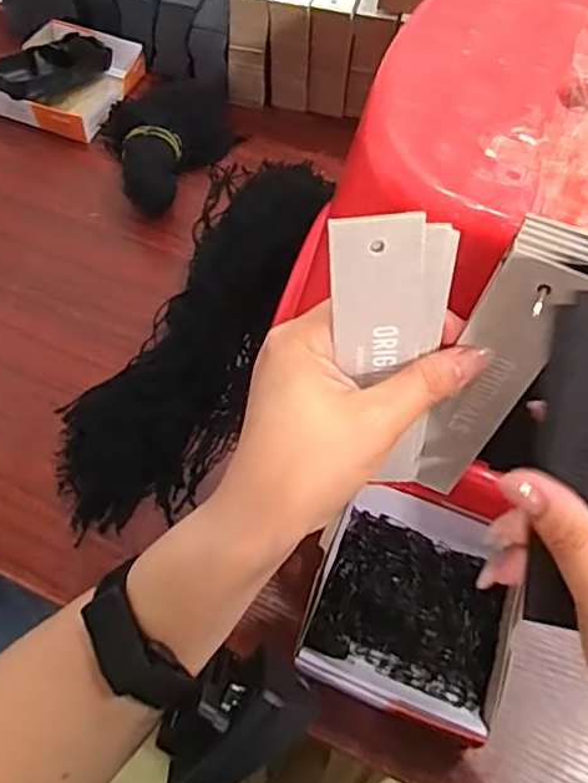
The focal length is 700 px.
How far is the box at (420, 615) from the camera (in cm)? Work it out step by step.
Edge pixels: (313, 585), (508, 655)
Physical span ≈ 11.2 cm
Apparent span = sqrt((508 - 313)^2 + (655 - 585)^2) = 207 px
Depth = focal length * physical span / apparent span = 700 * 11.2 / 207 = 37.9 cm
